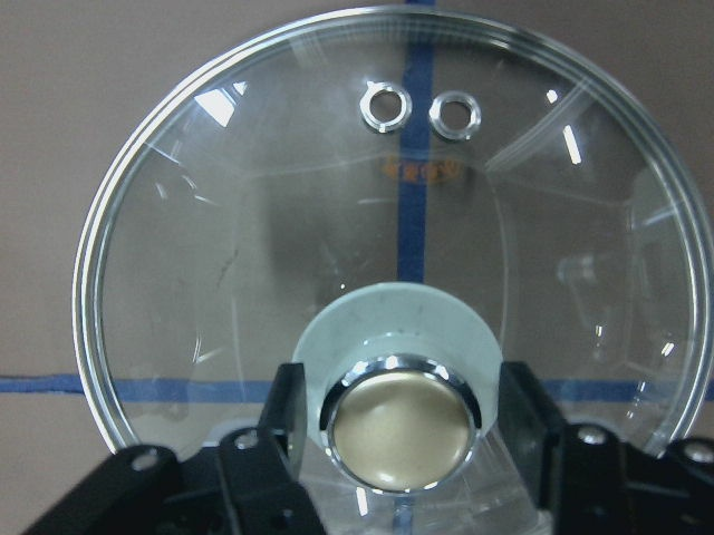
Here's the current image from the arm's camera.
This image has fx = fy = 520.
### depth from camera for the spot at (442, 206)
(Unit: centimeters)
19.0 cm

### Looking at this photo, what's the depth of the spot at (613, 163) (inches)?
7.3 in

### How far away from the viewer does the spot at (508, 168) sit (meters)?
0.186 m

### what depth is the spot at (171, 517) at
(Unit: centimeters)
9.8 cm

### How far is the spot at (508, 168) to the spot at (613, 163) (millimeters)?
37 mm

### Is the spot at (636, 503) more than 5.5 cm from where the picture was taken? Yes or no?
yes

